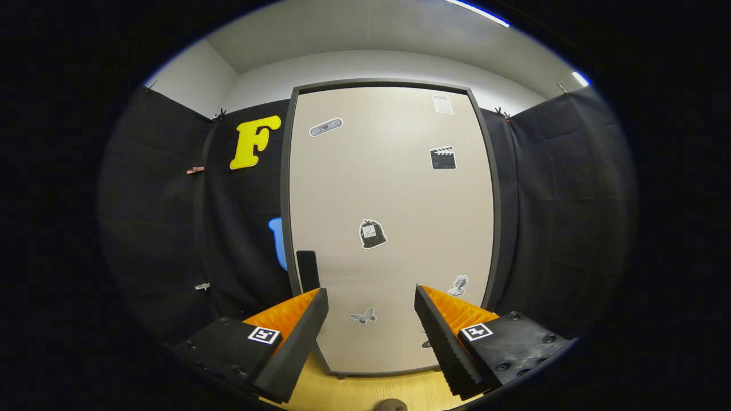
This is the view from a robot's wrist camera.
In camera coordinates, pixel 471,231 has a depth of 11 inches.
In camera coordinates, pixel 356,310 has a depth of 11 inches.
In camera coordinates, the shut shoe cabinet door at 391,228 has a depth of 11 inches.
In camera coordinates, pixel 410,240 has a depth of 11 inches.
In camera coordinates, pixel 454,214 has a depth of 11 inches.
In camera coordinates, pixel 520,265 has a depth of 27 inches.
